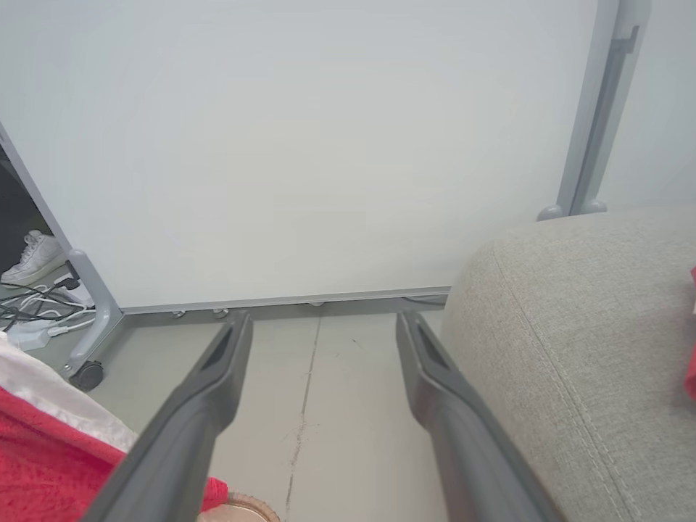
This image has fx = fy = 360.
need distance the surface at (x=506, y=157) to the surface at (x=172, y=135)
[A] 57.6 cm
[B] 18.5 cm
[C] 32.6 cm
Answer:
[A]
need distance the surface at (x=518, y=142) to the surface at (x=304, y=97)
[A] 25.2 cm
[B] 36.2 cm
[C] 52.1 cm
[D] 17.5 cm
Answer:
[B]
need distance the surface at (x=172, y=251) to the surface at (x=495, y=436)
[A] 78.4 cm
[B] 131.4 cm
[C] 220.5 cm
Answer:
[A]
